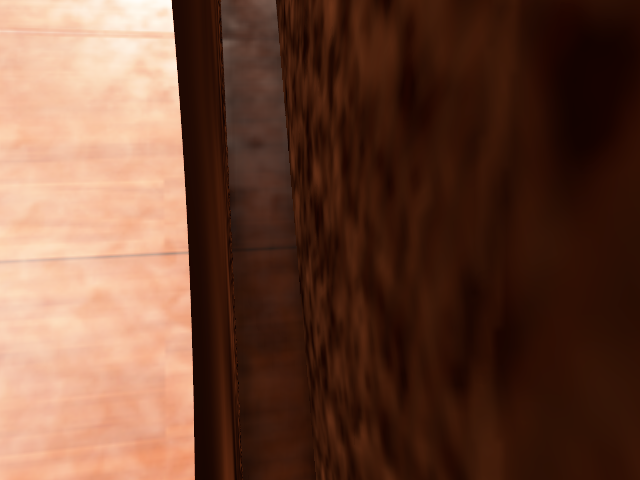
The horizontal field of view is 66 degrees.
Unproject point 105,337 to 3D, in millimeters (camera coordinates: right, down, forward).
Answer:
(-303, 138, 694)

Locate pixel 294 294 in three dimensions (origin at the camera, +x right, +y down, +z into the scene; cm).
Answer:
(-3.9, 8.4, 75.3)

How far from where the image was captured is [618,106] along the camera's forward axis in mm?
125

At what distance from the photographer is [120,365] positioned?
2.251ft

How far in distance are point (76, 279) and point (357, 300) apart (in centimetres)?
49.1

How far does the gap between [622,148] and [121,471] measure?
0.707m

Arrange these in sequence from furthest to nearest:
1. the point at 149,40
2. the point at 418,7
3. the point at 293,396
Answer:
the point at 149,40
the point at 293,396
the point at 418,7

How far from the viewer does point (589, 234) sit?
13.7cm

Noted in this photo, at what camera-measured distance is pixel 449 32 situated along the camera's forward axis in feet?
0.710

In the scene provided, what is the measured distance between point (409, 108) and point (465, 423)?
16.2 cm

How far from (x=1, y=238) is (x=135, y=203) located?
0.625 ft

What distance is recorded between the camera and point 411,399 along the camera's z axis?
11.28 inches

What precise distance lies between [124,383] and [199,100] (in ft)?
2.395

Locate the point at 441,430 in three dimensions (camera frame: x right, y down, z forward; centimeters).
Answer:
(6.1, 9.5, 24.6)

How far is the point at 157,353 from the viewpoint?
2.291ft

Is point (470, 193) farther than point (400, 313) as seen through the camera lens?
No

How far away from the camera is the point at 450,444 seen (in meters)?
0.236

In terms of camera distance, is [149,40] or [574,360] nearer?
[574,360]

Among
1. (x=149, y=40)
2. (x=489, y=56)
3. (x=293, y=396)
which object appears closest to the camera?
(x=489, y=56)

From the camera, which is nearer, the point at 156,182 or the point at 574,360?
the point at 574,360

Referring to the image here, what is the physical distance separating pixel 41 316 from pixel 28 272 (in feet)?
0.223

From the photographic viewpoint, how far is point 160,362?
0.695 meters

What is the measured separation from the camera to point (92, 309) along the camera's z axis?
2.302ft
